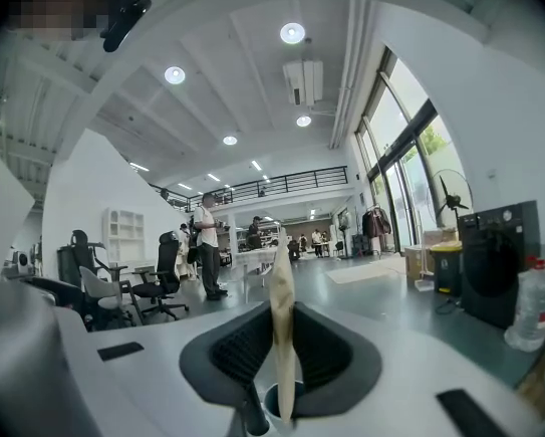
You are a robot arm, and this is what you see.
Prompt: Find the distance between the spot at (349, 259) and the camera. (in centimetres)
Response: It's roughly 424 centimetres from the lens.

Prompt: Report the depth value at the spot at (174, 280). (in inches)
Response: 64 inches.

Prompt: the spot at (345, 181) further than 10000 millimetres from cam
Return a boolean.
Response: False

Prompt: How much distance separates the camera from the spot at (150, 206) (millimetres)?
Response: Depth: 3540 millimetres.

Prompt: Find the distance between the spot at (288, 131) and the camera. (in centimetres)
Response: Approximately 613 centimetres.

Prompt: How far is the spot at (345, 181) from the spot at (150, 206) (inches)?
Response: It comes to 263 inches.

